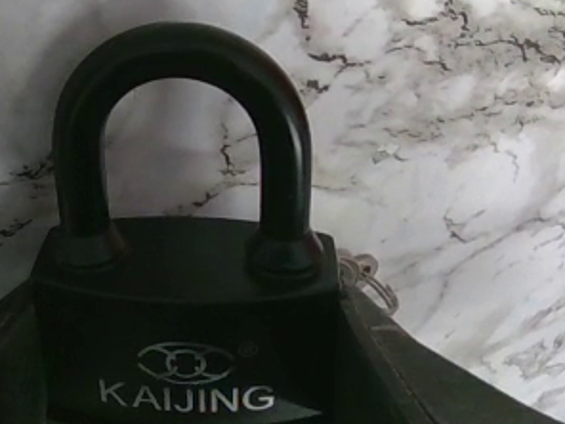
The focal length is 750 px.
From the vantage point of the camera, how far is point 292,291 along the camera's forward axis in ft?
0.404

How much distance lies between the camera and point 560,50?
0.196 metres

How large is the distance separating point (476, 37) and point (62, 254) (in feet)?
0.341

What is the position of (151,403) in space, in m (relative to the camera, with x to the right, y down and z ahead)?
(-0.023, 0.033, 0.128)

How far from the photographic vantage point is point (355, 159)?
177 millimetres

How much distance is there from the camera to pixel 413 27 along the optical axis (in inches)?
6.15

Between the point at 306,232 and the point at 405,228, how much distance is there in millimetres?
93

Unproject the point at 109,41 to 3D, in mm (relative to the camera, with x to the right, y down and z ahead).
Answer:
(-26, -25, 109)

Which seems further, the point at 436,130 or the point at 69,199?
the point at 436,130

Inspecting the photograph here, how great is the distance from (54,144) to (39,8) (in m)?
0.022

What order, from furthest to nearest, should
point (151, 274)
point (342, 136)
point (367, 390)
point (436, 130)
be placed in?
point (436, 130) → point (342, 136) → point (151, 274) → point (367, 390)

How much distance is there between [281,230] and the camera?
12.5cm

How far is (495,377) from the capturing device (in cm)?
38.2

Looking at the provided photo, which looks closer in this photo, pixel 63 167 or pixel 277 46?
pixel 63 167

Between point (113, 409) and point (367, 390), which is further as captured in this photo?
point (113, 409)

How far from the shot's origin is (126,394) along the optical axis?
0.418ft

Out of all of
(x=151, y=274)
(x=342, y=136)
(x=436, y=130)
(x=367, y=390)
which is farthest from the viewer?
(x=436, y=130)

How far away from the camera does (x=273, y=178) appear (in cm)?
11.9

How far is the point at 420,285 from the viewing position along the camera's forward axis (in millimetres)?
250

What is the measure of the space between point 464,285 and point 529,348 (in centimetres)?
12.7

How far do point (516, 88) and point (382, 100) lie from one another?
0.048 m

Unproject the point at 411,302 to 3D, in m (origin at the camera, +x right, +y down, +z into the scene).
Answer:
(0.043, 0.030, 0.256)
